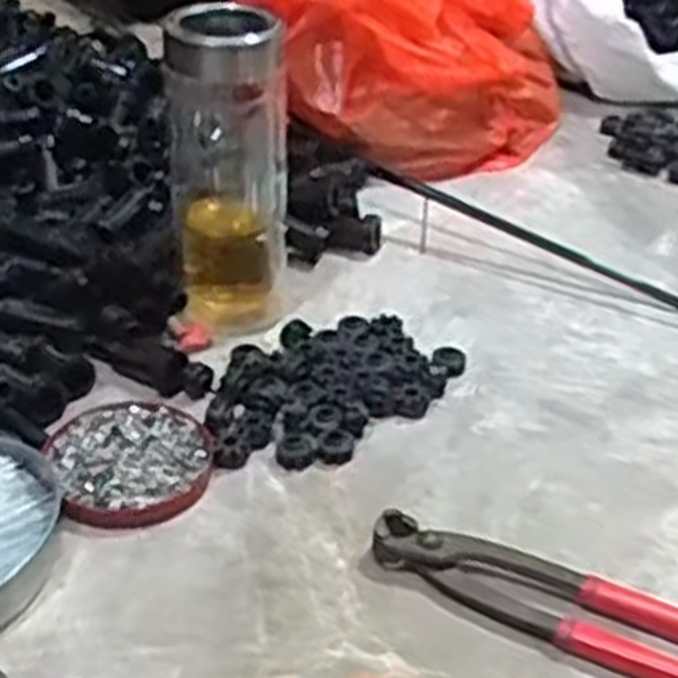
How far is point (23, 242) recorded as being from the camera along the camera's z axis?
657 millimetres

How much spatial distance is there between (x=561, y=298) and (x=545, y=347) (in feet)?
0.19

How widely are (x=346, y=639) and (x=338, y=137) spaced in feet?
1.37

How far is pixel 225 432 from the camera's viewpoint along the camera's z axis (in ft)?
1.89

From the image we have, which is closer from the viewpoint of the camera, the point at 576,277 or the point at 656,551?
the point at 656,551

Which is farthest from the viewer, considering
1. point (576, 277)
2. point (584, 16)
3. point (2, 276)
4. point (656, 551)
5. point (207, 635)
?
point (584, 16)

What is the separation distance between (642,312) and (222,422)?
0.878 feet

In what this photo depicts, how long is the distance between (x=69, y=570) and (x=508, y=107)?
501mm

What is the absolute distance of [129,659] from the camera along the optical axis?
46.7 cm

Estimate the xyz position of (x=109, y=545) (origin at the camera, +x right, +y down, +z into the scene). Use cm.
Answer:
(-10.6, 9.5, 52.1)

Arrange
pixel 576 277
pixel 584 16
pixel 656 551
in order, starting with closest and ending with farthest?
pixel 656 551
pixel 576 277
pixel 584 16

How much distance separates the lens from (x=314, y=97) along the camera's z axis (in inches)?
31.69

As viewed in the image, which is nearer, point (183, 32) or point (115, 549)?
point (115, 549)

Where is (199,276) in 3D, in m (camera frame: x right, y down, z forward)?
(-0.082, -0.037, 0.676)

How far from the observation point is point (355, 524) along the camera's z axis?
53.4 centimetres

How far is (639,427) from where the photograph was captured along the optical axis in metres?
0.60

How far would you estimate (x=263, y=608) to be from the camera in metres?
0.49

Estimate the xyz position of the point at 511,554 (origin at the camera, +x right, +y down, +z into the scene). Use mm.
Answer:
(76, 95, 507)

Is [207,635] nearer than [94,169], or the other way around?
[207,635]

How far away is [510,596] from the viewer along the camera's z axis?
0.49 meters

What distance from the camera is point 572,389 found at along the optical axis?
627 mm

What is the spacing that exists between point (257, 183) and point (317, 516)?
21.0 centimetres

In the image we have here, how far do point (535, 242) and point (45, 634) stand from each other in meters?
0.39
